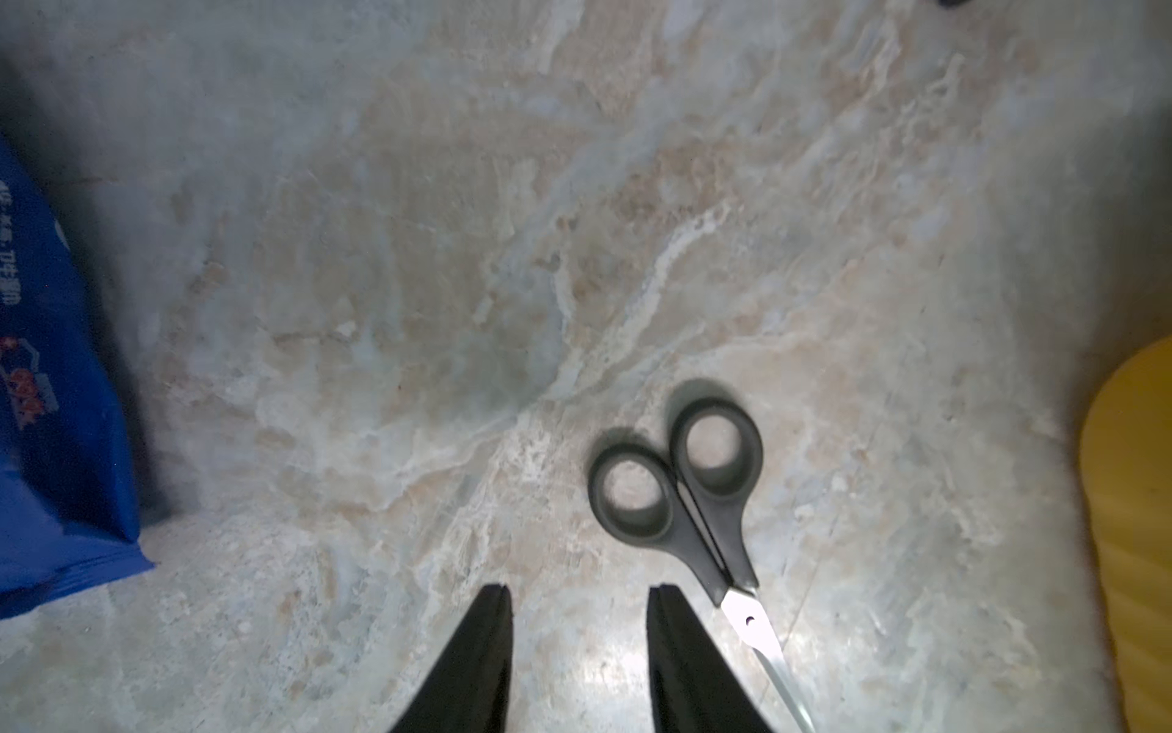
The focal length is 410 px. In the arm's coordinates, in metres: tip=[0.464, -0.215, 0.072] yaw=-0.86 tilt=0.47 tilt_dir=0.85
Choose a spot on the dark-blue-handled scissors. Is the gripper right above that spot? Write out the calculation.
Dark-blue-handled scissors: at (661, 528)
Spot straight below the gripper: (589, 514)
Offset right in the picture ≈ 0.027 m
Offset up in the picture ≈ -0.004 m
Picture right, in the arm's axes = (cos(yaw), sin(yaw)) = (cos(-0.86), sin(-0.86)) = (0.652, -0.758)
Picture up, in the arm's axes = (-sin(yaw), cos(yaw)) = (0.758, 0.652)
Move = offset right × picture right + offset up × picture up = 0.027 × (0.652, -0.758) + (-0.004) × (0.758, 0.652) = (0.015, -0.023) m
Goal = tip + move = (0.464, -0.215) + (0.015, -0.023) = (0.479, -0.238) m
Length of the move = √(0.015² + (-0.023)²) = 0.027 m
Lined up (within 0.02 m)? 0.027 ≥ 0.02, so no
